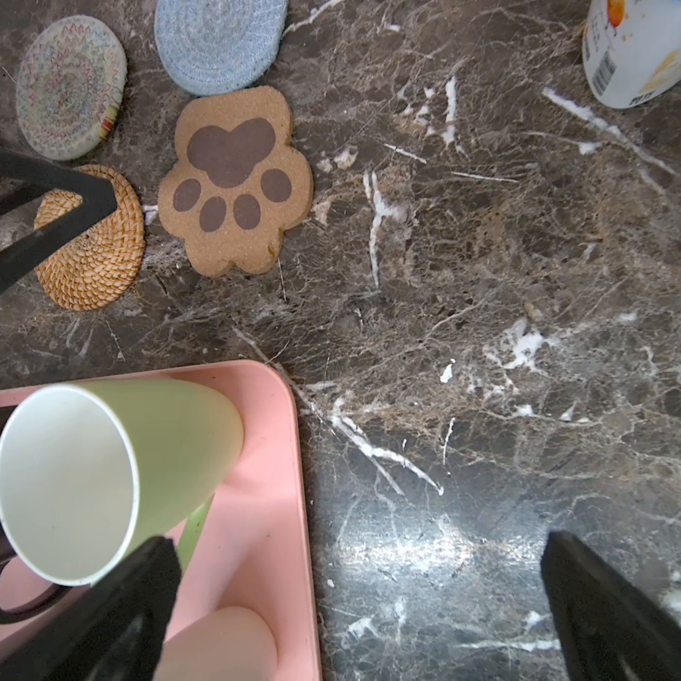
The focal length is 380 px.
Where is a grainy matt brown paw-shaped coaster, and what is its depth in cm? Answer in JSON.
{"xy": [234, 197], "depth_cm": 26.6}
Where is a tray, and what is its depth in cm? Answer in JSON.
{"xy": [253, 561], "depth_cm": 25.8}
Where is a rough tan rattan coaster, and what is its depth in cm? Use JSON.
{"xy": [90, 270], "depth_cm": 29.5}
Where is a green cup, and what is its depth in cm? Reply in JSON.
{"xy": [93, 452], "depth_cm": 21.0}
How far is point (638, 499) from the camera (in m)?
0.21
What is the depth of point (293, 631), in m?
0.25
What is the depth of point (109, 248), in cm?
29.1
